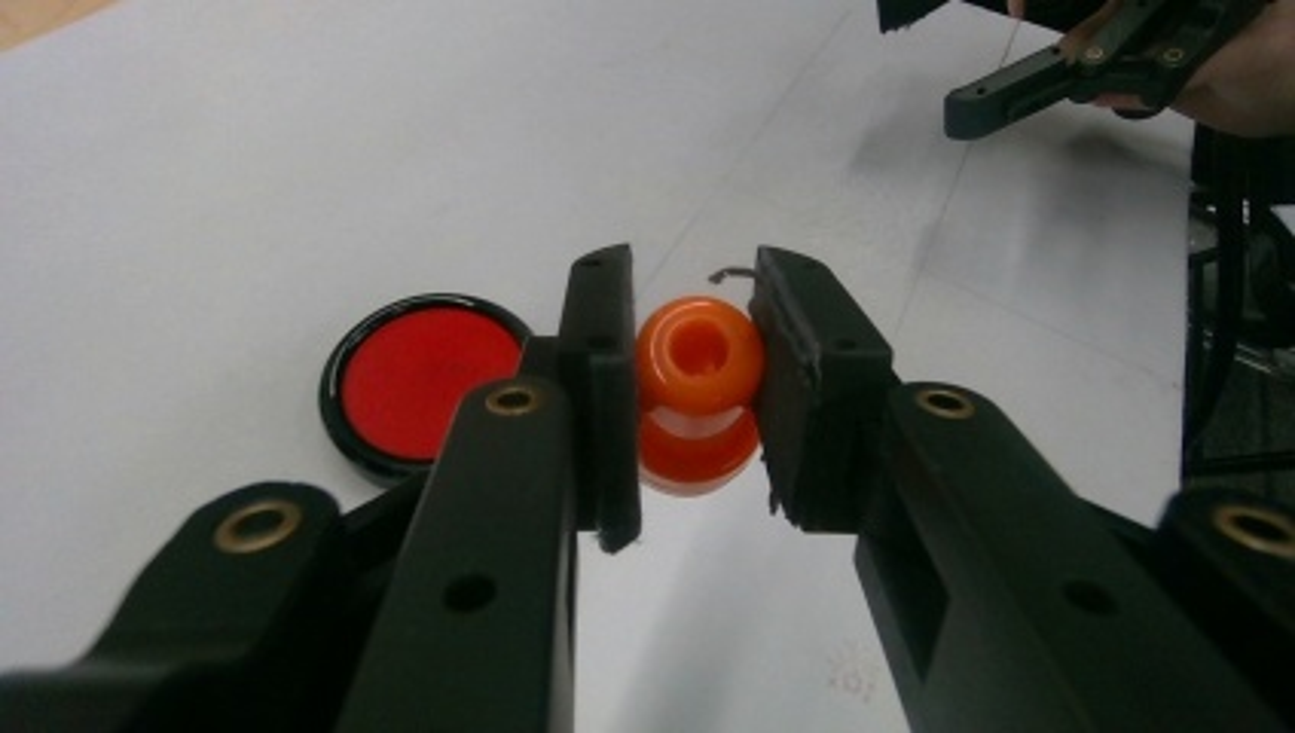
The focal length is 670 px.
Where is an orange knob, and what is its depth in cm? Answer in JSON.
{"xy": [697, 349], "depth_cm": 10.6}
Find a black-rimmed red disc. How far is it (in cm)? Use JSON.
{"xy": [438, 343], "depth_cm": 21.3}
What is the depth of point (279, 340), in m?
0.220
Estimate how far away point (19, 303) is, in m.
0.216
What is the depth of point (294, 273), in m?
0.236
